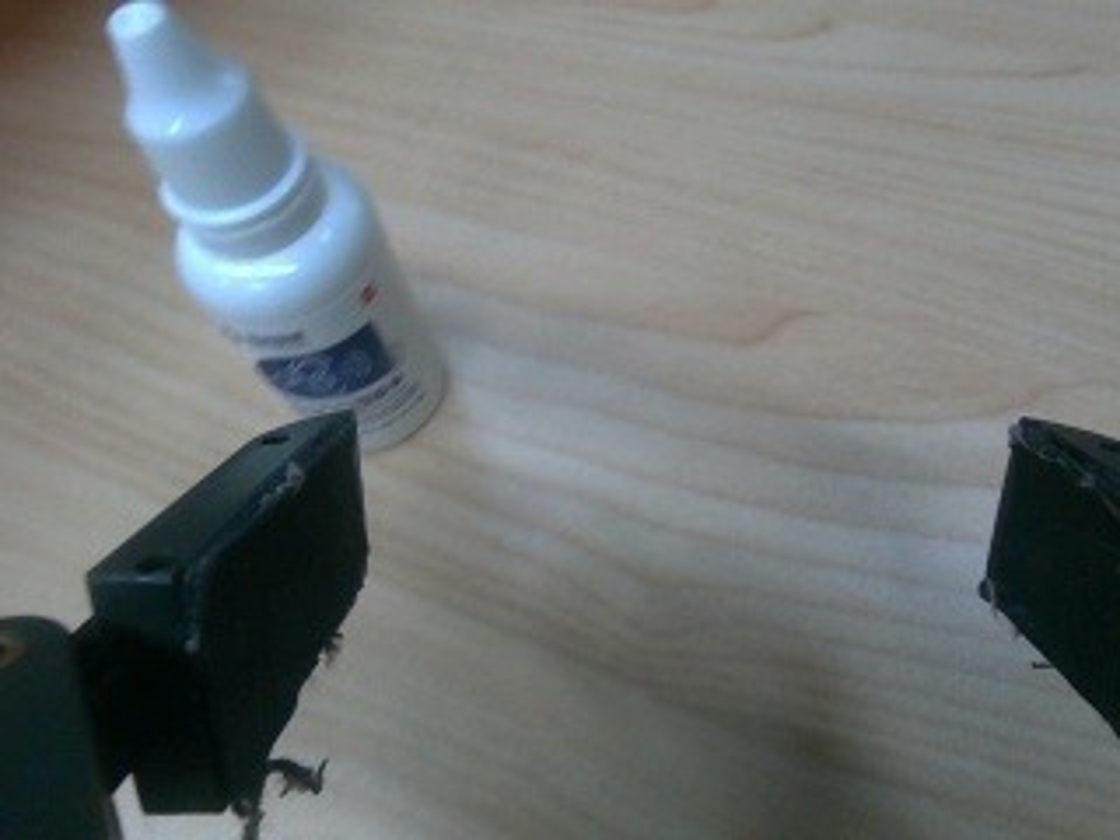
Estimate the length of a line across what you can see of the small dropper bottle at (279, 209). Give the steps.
Real span ≈ 2.8 cm
Endpoints: (186, 290), (332, 164)
Apparent span = √((332 − 186)² + (290 − 164)²) = 193 px
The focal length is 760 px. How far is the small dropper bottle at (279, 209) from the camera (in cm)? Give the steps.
Distance = focal length × real span ÷ apparent span = 760 × 2.8 ÷ 193 = 11.0 cm
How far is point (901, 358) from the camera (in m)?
0.16
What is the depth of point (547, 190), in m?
0.18
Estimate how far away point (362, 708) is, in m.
0.13
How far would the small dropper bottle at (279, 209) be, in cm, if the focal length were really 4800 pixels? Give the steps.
Distance = focal length × real span ÷ apparent span = 4800 × 2.8 ÷ 193 = 69.6 cm
